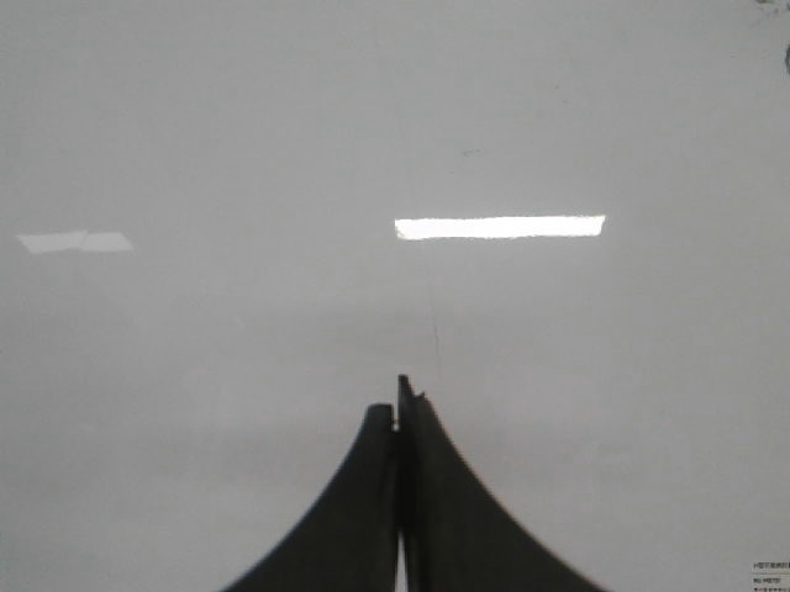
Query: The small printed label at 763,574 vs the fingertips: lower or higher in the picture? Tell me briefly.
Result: In the picture, the small printed label at 763,574 appears lower than the fingertips.
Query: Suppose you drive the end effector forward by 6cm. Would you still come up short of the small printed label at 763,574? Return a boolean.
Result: true
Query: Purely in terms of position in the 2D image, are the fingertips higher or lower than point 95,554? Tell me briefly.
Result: The fingertips are higher in the 2D image.
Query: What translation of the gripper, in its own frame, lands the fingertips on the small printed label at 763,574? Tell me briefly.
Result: You'd move 186mm to the right, 178mm down and 143mm forward.
